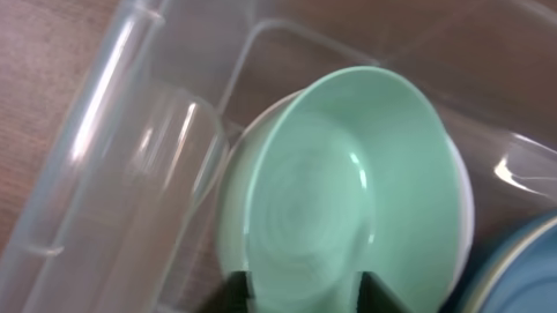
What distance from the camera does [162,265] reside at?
205mm

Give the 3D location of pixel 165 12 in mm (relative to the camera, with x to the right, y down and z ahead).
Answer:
(-62, -80, 213)

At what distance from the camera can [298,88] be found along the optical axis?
0.720 ft

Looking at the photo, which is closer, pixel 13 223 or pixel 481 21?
pixel 13 223

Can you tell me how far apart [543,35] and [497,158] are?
3.75 inches

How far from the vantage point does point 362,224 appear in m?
0.179

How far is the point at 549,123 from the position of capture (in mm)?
241

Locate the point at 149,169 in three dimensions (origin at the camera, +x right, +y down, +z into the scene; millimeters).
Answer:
(-69, 7, 207)

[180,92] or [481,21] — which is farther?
[481,21]

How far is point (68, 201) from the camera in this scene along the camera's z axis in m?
0.201

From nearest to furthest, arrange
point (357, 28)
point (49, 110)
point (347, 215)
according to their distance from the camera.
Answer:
point (347, 215) → point (49, 110) → point (357, 28)

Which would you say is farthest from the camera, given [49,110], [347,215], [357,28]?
[357,28]

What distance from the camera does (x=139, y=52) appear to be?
8.26 inches

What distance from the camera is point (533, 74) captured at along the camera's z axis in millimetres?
241

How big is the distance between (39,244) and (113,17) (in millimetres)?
125

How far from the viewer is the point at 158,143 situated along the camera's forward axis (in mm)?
208

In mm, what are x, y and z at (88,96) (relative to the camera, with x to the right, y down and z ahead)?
(-100, -32, 205)

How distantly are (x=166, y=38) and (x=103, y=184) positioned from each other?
8.6 centimetres

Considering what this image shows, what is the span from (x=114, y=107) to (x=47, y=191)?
0.054 metres

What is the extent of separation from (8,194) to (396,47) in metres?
0.229

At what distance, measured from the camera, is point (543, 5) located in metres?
0.246

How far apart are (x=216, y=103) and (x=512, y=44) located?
0.654 ft
